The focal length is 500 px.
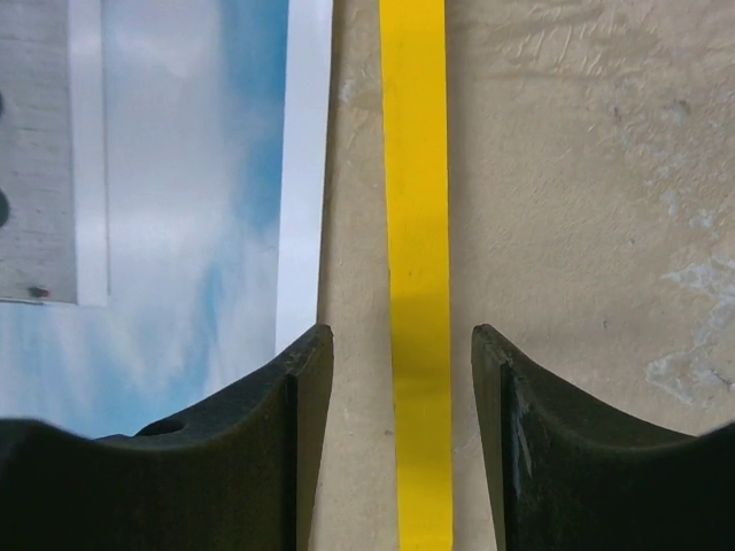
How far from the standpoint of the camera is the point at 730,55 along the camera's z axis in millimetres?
161

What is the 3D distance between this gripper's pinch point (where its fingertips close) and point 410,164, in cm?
5.5

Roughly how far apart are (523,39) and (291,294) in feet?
0.39

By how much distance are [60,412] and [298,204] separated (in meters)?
0.12

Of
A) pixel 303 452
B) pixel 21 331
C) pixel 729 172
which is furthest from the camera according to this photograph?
pixel 21 331

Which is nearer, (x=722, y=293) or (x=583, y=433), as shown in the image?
(x=583, y=433)

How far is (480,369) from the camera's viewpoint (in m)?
0.13

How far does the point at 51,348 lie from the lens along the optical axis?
0.19m

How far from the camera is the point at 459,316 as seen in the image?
0.18 m

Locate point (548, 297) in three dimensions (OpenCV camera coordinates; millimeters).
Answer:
(67, 8, 180)

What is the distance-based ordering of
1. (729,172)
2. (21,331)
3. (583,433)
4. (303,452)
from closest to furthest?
(583,433)
(303,452)
(729,172)
(21,331)

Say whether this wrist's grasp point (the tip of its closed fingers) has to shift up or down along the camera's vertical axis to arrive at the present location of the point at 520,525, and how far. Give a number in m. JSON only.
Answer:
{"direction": "down", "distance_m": 0.026}

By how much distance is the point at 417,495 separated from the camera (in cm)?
18.3

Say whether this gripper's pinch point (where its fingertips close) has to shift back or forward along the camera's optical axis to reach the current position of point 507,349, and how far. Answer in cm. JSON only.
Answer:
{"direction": "back", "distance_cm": 3.2}

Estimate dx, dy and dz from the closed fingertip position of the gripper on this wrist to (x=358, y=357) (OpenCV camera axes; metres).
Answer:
(-0.014, 0.013, 0.039)

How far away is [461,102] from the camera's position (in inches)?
6.73

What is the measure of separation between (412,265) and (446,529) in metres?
0.10

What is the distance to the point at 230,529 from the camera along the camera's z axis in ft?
0.22

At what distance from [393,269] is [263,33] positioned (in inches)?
3.48

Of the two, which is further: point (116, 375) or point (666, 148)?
point (116, 375)

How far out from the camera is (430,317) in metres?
0.17

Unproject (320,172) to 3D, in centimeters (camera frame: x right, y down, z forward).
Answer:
(-1.6, -3.5, 17.4)

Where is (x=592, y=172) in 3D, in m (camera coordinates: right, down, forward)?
(0.080, -0.037, 0.171)

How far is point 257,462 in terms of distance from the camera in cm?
7.4

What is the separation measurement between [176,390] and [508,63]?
16.8 cm

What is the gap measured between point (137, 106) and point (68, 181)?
3.6 cm

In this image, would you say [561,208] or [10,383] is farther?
[10,383]
